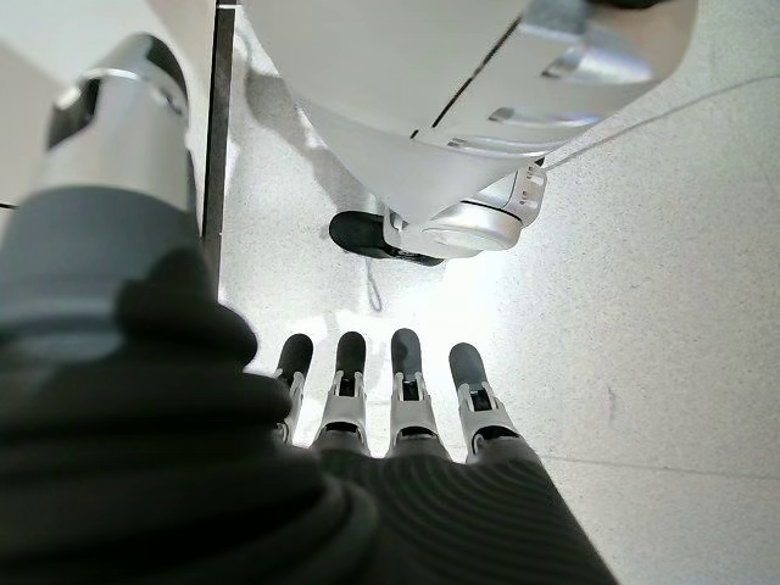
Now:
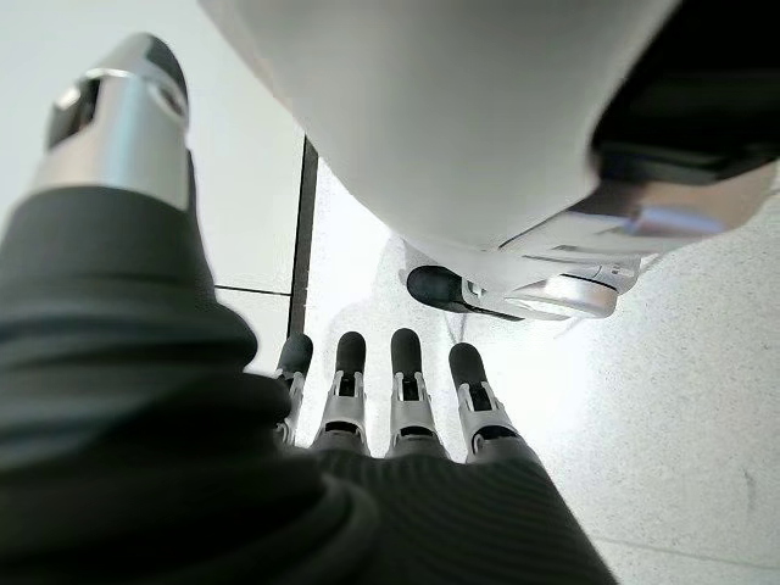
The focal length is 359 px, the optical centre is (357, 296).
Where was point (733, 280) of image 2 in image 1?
[612, 229]
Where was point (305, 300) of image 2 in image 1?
[219, 245]
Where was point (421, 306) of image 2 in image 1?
[342, 252]
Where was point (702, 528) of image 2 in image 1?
[574, 436]
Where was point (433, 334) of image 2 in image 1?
[354, 279]
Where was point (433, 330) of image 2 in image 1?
[354, 275]
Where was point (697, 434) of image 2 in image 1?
[574, 360]
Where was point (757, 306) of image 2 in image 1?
[629, 251]
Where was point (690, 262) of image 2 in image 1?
[579, 212]
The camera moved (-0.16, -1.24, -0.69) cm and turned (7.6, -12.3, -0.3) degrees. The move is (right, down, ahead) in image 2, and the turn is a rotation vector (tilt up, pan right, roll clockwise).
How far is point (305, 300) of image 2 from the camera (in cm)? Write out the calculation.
Same point in image 1: (219, 245)
Lens distortion: small
With the camera's turn undone = (219, 245) rotated by (-7.6, 12.3, 0.3) degrees = (303, 294)
Parallax in y = 294 - 300 = -6 px, too small to triangulate
Depth by eye: about 63.5 cm
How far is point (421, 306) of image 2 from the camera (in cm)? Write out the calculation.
Same point in image 1: (342, 252)
Lens distortion: small
With the camera's turn undone = (342, 252) rotated by (-7.6, 12.3, 0.3) degrees = (420, 300)
Parallax in y = 300 - 306 = -6 px, too small to triangulate
Depth by eye: about 58.2 cm
